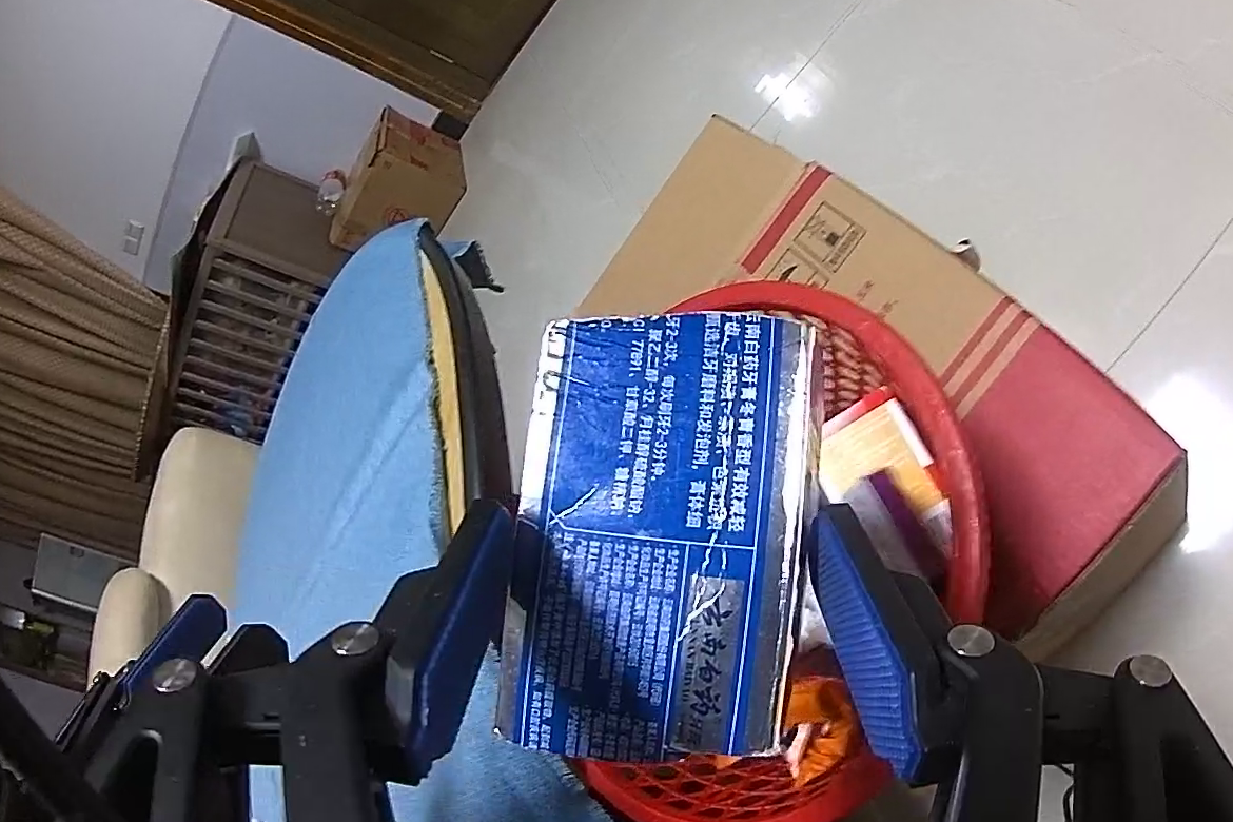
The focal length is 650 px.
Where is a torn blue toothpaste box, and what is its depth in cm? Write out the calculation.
Pixel: (667, 494)
Opposite edges: (518, 518), (801, 551)
Span in pixels = sqrt((801 - 518)^2 + (551 - 518)^2) = 285 px
Real span ≈ 5.0 cm
Distance from the camera = focal length * real span / span in pixels = 650 * 5.0 / 285 = 11.4 cm
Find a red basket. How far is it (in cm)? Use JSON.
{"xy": [748, 804], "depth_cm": 21.0}
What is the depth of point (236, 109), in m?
2.121
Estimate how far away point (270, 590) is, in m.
0.625
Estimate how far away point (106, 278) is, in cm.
226.1
